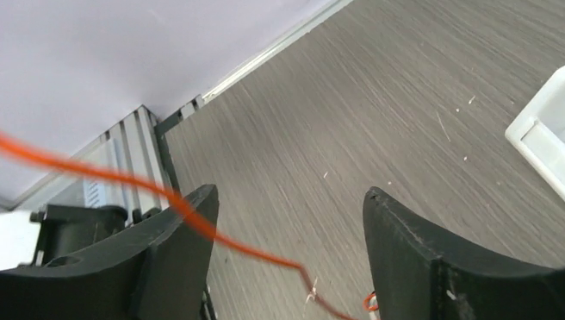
[INFO] range to the spot at pixel x=168, y=7: 526 mm
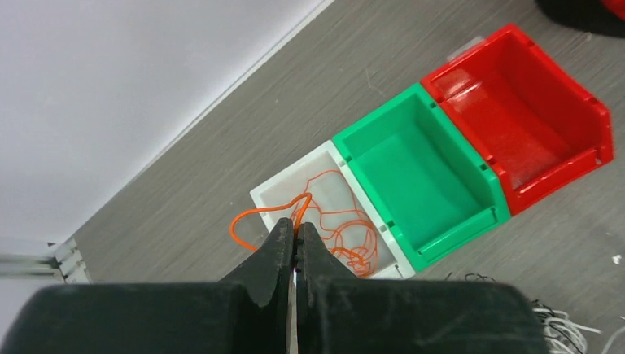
[INFO] range to the spot at pixel x=579, y=286: 387 mm
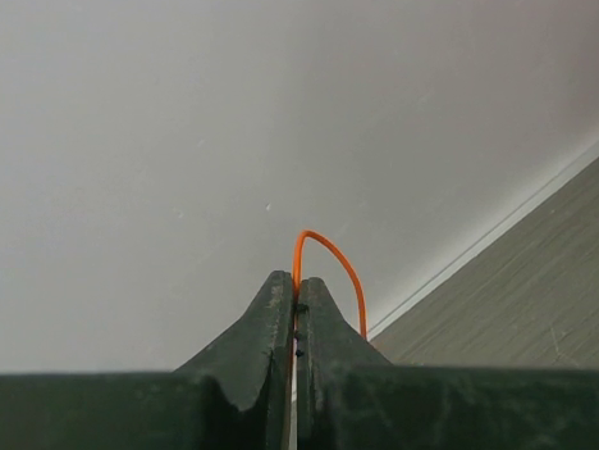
[INFO] range to the spot at pixel x=519, y=160: 664 mm
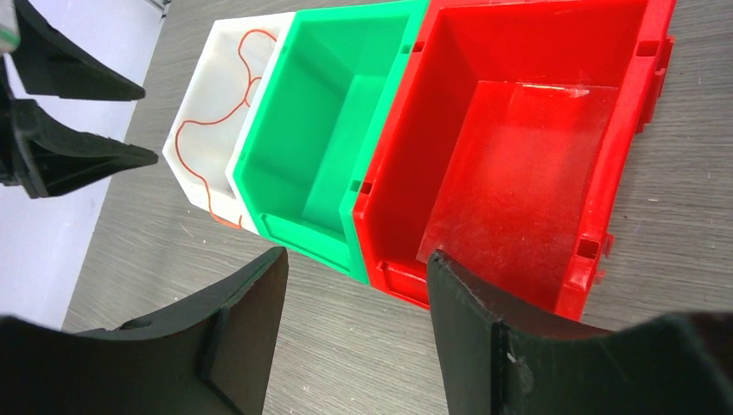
[INFO] range to the spot at pixel x=609, y=260: 209 mm
